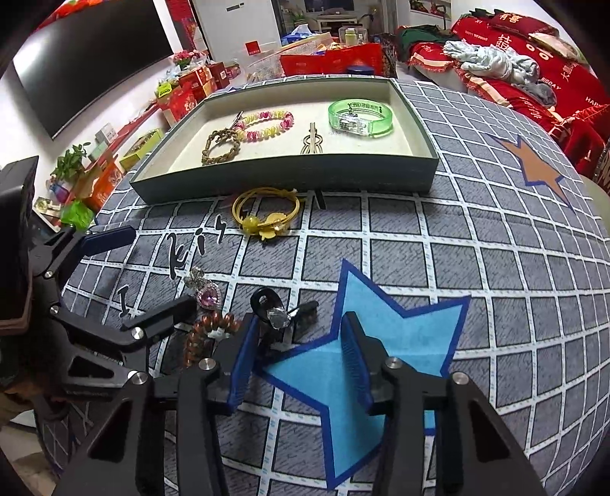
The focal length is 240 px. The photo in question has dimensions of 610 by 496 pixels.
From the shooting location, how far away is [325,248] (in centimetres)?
15.6

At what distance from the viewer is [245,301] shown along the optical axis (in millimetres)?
145

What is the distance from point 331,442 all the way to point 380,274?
104mm

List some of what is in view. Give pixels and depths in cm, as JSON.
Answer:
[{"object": "tray", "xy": [289, 183], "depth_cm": 18.1}, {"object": "black clip", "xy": [275, 308], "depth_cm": 12.2}]

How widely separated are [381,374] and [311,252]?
0.100m

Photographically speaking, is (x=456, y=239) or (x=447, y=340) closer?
(x=447, y=340)

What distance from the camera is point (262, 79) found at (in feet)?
2.164

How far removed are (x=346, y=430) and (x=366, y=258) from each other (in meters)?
0.105

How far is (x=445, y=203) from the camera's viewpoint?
0.159 m

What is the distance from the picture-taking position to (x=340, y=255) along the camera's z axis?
5.97 inches

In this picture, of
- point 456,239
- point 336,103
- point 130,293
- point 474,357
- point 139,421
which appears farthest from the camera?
point 336,103

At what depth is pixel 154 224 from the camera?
20.2 centimetres

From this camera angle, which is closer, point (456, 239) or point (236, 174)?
point (456, 239)

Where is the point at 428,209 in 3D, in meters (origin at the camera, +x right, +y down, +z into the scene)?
(0.101, -0.040, 0.159)

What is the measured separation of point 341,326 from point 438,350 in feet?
0.199

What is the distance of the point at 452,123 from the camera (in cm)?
22.3

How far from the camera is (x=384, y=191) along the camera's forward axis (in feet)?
0.570

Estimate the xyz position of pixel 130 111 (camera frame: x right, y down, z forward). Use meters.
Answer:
(-1.640, -1.461, 1.495)
